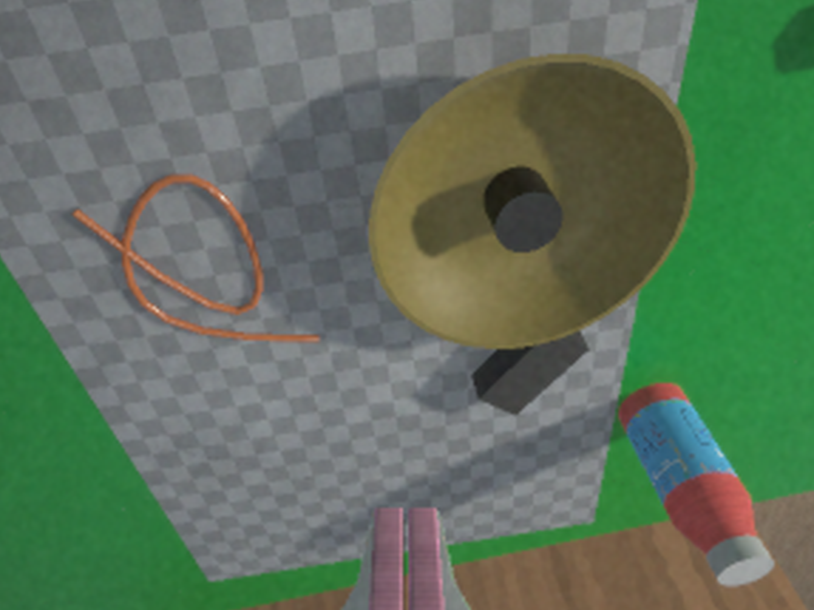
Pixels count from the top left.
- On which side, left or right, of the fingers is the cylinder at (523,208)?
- right
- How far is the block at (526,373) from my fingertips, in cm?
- approximately 22.7 cm
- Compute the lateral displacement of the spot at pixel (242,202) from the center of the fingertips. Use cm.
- left 7.7 cm
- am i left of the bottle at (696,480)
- yes
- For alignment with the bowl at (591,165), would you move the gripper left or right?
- right
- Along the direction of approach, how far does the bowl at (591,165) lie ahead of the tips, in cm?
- approximately 19.1 cm
